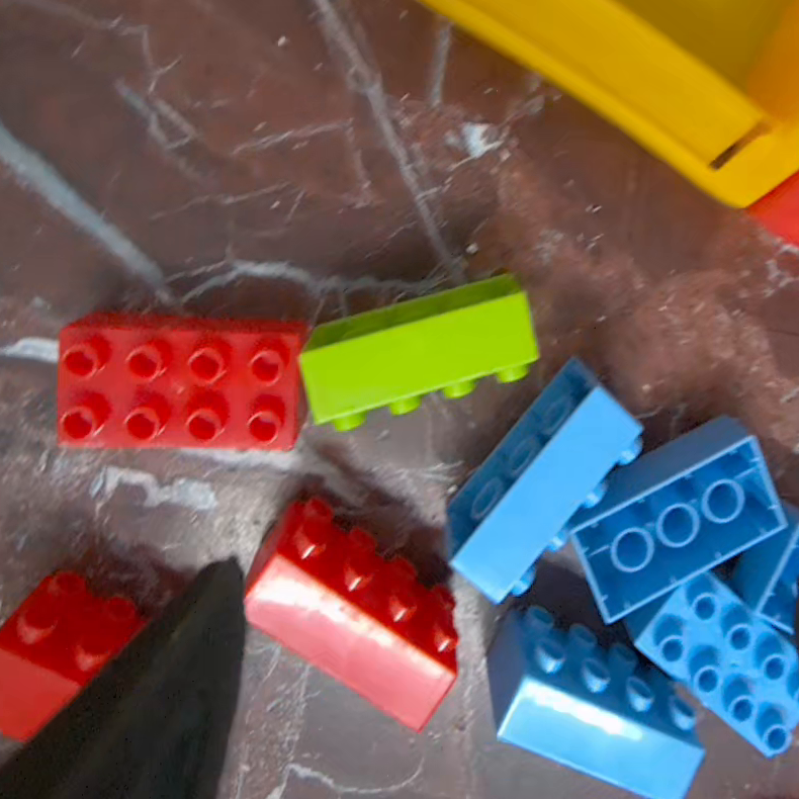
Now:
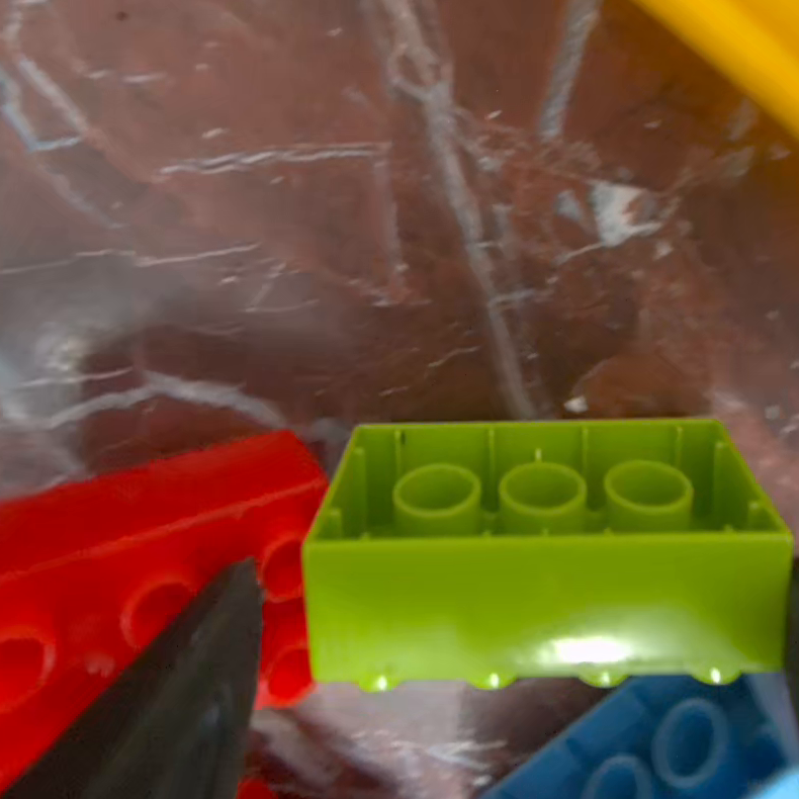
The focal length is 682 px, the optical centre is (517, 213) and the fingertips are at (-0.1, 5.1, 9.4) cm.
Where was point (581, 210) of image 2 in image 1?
[458, 141]
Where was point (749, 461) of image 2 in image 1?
[573, 267]
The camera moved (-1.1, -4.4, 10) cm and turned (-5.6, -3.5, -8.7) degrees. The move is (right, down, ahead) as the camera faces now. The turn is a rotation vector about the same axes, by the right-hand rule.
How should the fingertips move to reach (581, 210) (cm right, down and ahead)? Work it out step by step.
Same point in image 1: (458, 141)
Lens distortion: small
With the camera's turn undone = (458, 141) rotated by (5.6, 3.5, 8.7) degrees = (516, 68)
Shift in y = 68 − 210 = -142 px
Pixels from centre = 68 − 213 = -145 px
Depth = (focal length × move down − pixels from centre × move ahead) ÷ shift = (682 × (-4.4) − (-145) × 10) ÷ (-142) = (-3000.8 − (-1450)) ÷ (-142) = -1550.8 ÷ (-142) = 10.9 cm
Right of the camera = (x − centre x) × depth ÷ focal length = (581 − 517) × 10.9 ÷ 682 = 1.0 cm
Down from the camera = (y − centre y) × depth ÷ focal length = (210 − 213) × 10.9 ÷ 682 = 0.0 cm
Offset = (right, down, depth) − fingertips = (1.0, 0.0, 10.9) − (-0.1, 5.1, 9.4) = (1.1, -5.1, 1.5) cm
Between the fingers? no
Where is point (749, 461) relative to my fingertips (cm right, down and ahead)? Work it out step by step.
Same point in image 1: (573, 267)
Lens distortion: small
With the camera's turn undone = (573, 267) rotated by (5.6, 3.5, 8.7) degrees = (611, 212)
Shift in y = 212 − 461 = -249 px
Pixels from centre = 212 − 213 = -1 px
Depth = (focal length × move down − pixels from centre × move ahead) ÷ shift = (682 × (-4.4) − (-1) × 10) ÷ (-249) = (-3000.8 − (-10)) ÷ (-249) = -2990.8 ÷ (-249) = 12.0 cm
Right of the camera ≈ 4.1 cm
Down from the camera ≈ 4.1 cm
Offset = (right, down, depth) − fingertips = (4.1, 4.1, 12.0) − (-0.1, 5.1, 9.4) = (4.2, -1.0, 2.6) cm
Between the fingers? no
